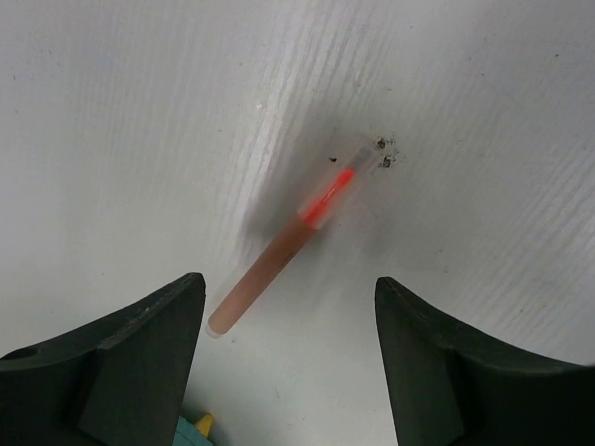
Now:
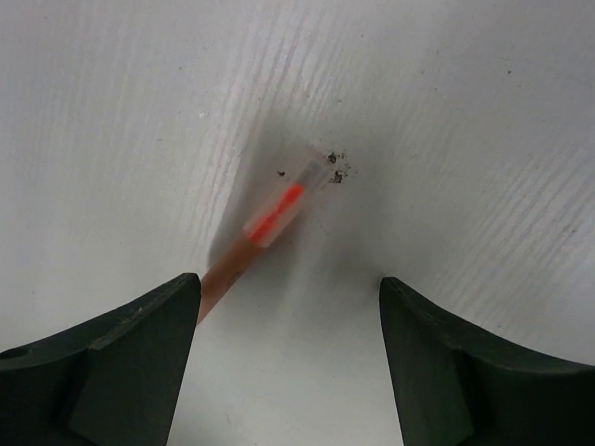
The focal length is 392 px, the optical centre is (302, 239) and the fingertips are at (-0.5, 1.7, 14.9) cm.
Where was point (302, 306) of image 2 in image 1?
[350, 286]
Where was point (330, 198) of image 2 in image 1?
[379, 182]
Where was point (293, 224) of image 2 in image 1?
[344, 207]
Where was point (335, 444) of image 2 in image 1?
[379, 420]
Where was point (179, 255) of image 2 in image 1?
[236, 237]
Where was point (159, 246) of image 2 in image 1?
[217, 229]
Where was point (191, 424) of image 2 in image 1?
[242, 398]
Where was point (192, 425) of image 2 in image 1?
[243, 399]
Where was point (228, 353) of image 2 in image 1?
[278, 332]
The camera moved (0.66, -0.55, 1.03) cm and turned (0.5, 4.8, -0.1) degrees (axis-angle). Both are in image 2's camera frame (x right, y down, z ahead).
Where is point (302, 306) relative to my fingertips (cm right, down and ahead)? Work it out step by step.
In image 1: (350, 286)
Lens distortion: small
Without the rotation = (350, 286) rotated by (-0.5, -4.8, 0.1) degrees = (317, 289)
Shift in y = 289 - 306 = -17 px
Pixels from centre = 289 - 239 = 50 px
Depth = (focal length * move down - pixels from centre * move ahead) / shift = (392 * (-0.55) - 50 * 1.03) / (-17) = (-215.6 - 51.5) / (-17) = -267.1 / (-17) = 15.7 cm
Right of the camera = (x - centre x) * depth / focal length = (302 - 302) * 15.7 / 392 = 0.0 cm
Down from the camera = (y - centre y) * depth / focal length = (306 - 239) * 15.7 / 392 = 2.7 cm
Offset = (right, down, depth) - fingertips = (0.0, 2.7, 15.7) - (-0.5, 1.7, 14.9) = (0.5, 1.0, 0.8) cm
Between the fingers? maybe
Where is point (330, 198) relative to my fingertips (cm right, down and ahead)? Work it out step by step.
In image 1: (379, 182)
Lens distortion: small
Without the rotation = (379, 182) rotated by (-0.5, -4.8, 0.1) degrees = (345, 186)
Shift in x = 345 - 330 = 15 px
Pixels from centre = 345 - 302 = 43 px
Depth = (focal length * move right - pixels from centre * move ahead) / shift = (392 * 0.66 - 43 * 1.03) / 15 = (258.72 - 44.29) / 15 = 214.43 / 15 = 14.3 cm
Right of the camera = (x - centre x) * depth / focal length = (330 - 302) * 14.3 / 392 = 1.0 cm
Down from the camera = (y - centre y) * depth / focal length = (198 - 239) * 14.3 / 392 = -1.5 cm
Offset = (right, down, depth) - fingertips = (1.0, -1.5, 14.3) - (-0.5, 1.7, 14.9) = (1.5, -3.2, -0.6) cm
Between the fingers? no
